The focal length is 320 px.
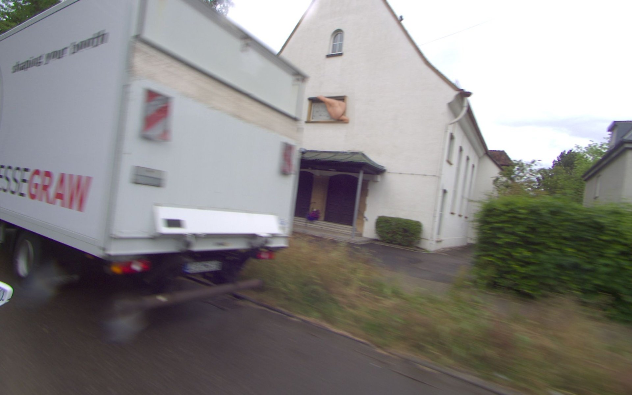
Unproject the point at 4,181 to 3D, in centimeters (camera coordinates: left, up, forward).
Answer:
(415, 31, 430)

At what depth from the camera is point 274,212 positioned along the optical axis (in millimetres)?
4536

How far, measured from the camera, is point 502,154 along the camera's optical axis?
91.8 feet

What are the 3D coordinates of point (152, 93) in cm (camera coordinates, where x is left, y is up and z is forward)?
(146, 96, 287)

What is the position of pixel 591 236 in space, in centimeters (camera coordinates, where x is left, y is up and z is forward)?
(-512, -54, 607)

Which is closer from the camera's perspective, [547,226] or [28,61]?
[28,61]

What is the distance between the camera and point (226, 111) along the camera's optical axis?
3.63 metres

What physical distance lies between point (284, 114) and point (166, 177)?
2.05m

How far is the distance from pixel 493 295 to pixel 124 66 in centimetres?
735

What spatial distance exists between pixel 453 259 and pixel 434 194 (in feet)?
9.06

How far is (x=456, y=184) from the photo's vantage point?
17937 mm

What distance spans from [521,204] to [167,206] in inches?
272

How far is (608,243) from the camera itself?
237 inches

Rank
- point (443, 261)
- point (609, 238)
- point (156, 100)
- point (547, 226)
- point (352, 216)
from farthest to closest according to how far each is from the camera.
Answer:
point (352, 216) → point (443, 261) → point (547, 226) → point (609, 238) → point (156, 100)

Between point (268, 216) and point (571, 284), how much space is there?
595 cm

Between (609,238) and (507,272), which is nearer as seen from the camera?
(609,238)

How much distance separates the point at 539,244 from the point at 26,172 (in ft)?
28.2

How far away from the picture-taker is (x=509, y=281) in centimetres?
686

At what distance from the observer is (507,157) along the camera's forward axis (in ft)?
90.6

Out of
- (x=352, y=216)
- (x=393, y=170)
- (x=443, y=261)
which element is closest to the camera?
(x=443, y=261)

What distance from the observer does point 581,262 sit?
607 centimetres

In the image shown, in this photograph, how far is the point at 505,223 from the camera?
702cm

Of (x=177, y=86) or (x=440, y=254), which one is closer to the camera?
(x=177, y=86)
